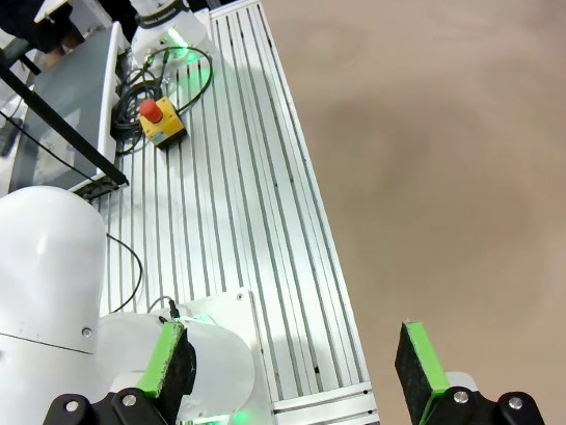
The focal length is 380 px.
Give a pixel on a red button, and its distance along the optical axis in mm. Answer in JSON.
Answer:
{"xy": [147, 108], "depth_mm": 693}

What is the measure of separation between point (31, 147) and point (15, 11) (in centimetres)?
170.2

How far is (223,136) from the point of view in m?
0.739

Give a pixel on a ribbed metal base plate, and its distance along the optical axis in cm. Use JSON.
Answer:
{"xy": [248, 205], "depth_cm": 65.3}

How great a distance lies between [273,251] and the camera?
603 millimetres

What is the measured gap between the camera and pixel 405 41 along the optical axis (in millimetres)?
528

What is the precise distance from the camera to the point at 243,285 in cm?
59.1

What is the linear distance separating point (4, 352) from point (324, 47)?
22.86 inches

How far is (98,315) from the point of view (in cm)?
28.1

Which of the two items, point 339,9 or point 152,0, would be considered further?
point 152,0

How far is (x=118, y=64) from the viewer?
947 mm

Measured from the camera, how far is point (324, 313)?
538mm

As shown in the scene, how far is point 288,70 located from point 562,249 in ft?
1.523

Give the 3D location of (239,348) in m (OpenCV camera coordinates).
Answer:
(-0.063, 0.194, 0.509)

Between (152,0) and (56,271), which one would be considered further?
(152,0)

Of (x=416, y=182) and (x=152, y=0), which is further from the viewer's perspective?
(x=152, y=0)

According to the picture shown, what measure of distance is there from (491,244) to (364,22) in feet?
1.376

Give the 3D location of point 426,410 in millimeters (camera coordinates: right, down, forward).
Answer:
(42, 58, 94)

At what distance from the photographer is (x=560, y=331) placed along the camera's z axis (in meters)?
0.308
